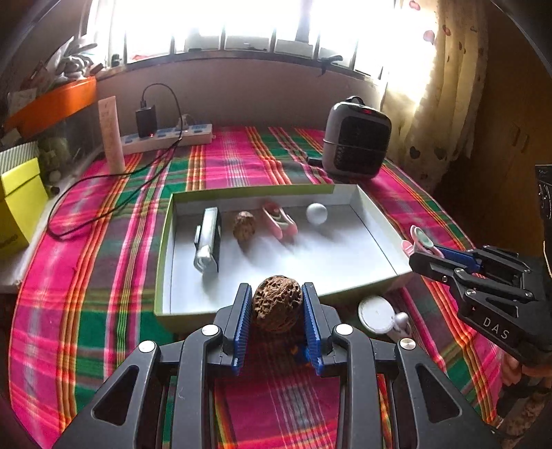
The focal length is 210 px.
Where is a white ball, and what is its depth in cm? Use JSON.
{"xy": [317, 213], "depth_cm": 24.5}
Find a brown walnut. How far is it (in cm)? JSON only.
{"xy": [276, 303], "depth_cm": 10.1}
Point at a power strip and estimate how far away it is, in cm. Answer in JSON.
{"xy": [165, 137], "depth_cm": 37.4}
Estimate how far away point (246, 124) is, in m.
0.55
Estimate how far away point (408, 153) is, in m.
0.66
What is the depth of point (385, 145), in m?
0.32
